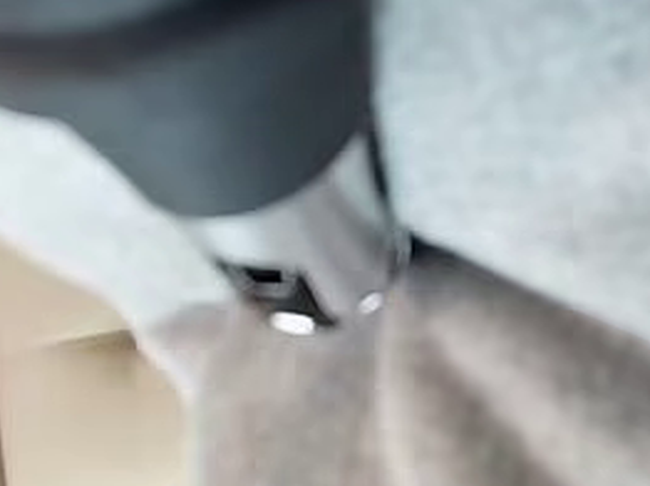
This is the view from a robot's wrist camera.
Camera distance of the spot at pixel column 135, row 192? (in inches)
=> Looks like 2.9 inches.
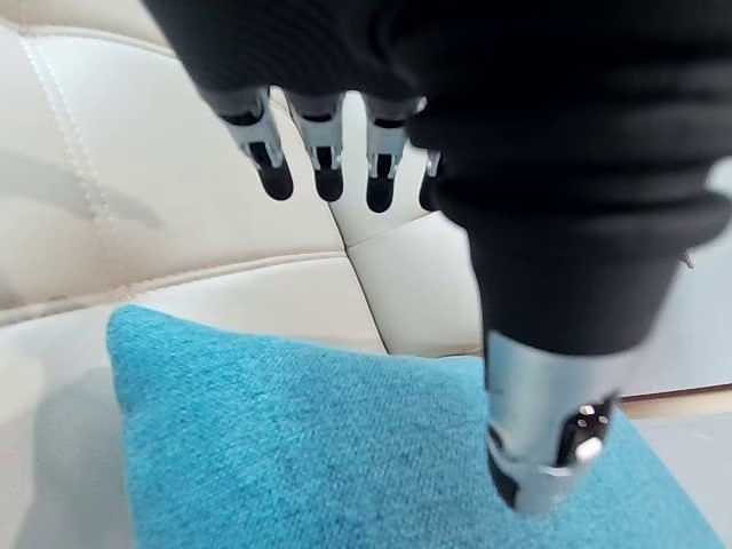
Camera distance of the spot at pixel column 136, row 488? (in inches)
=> Looks like 5.7 inches.
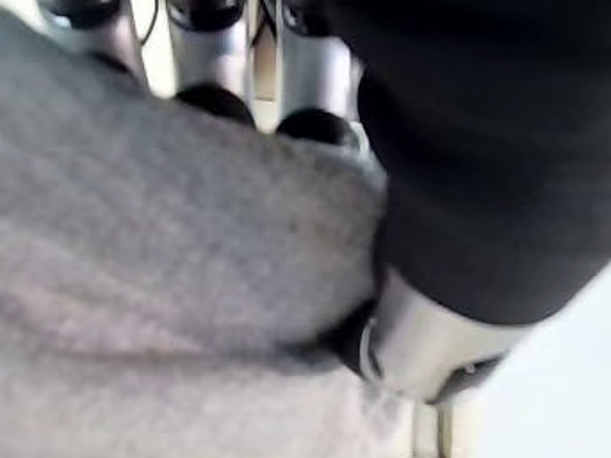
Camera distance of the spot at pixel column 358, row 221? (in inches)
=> Looks like 3.6 inches.
